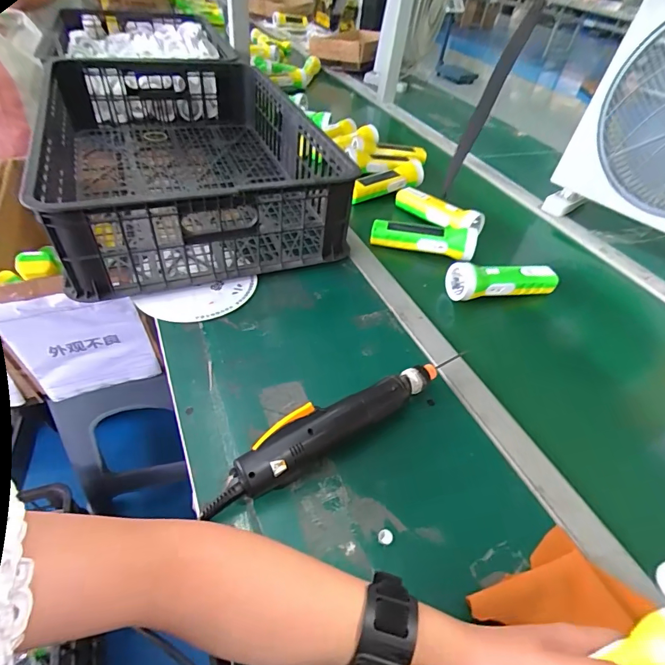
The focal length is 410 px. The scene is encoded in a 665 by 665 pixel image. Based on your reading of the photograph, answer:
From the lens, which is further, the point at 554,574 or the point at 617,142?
the point at 617,142

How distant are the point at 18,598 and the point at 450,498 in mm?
333

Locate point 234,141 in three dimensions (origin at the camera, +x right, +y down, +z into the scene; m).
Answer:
(-0.213, -0.418, 0.903)

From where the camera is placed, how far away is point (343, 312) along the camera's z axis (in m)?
0.566

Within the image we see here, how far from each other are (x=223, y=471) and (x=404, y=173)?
2.288 ft

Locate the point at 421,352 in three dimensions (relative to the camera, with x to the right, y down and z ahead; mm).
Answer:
(113, 26, 523)

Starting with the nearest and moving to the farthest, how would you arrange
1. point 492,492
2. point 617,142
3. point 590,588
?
point 590,588, point 492,492, point 617,142

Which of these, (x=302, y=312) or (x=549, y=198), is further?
(x=549, y=198)

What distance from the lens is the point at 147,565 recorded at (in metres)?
0.268

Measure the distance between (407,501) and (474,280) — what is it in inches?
13.55

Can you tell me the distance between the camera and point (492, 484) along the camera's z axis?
0.411 meters

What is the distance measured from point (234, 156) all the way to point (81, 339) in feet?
1.551

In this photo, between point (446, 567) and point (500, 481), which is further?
point (500, 481)

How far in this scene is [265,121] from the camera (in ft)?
3.041

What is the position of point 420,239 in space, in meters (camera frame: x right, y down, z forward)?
(0.146, -0.155, 0.687)

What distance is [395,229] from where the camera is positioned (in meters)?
0.702

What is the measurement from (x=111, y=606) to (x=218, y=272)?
0.419 metres

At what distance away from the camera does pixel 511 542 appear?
1.212 ft

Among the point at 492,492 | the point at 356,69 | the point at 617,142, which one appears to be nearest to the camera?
the point at 492,492

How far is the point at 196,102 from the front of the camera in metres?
0.910

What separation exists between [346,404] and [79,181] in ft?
2.052

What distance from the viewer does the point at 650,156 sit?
0.737m

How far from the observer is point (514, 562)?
358 millimetres
